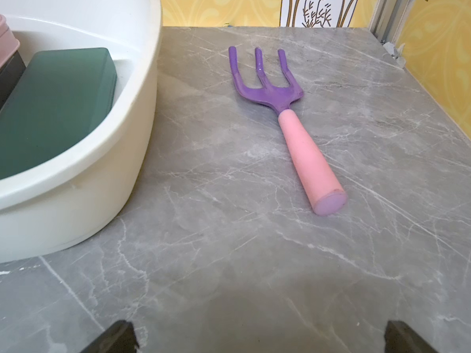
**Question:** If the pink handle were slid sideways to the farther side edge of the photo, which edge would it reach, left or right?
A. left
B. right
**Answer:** A. left

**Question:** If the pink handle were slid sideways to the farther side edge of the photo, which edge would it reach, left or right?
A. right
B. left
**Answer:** B. left

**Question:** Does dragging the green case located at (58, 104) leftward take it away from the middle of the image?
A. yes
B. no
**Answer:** A. yes

